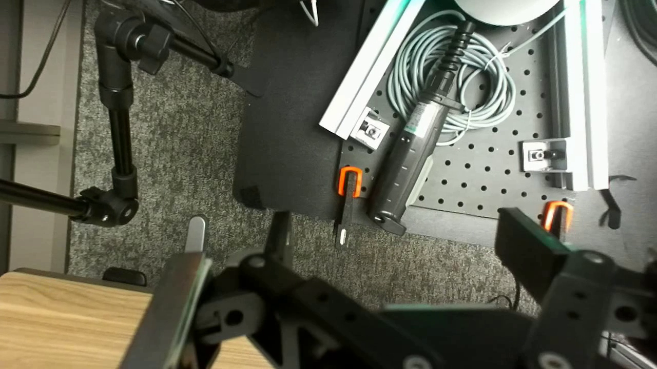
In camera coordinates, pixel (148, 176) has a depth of 1.360 metres.
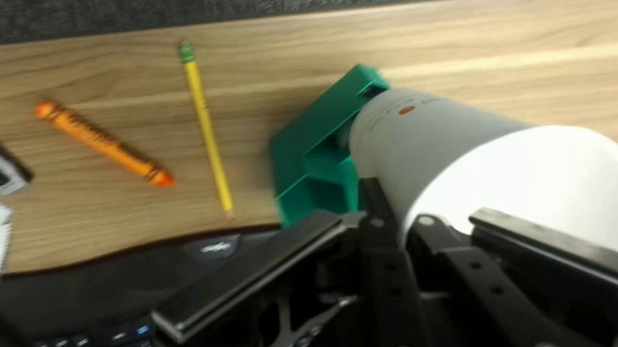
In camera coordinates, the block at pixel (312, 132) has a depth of 0.323 metres.
